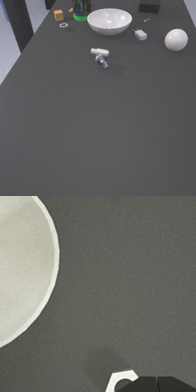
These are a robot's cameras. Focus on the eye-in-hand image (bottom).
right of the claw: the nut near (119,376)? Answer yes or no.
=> No.
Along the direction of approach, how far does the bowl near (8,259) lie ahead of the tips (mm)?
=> About 132 mm.
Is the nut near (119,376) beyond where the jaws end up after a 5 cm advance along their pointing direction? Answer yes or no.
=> Yes.
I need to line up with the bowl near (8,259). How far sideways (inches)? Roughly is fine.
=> 4 in left.
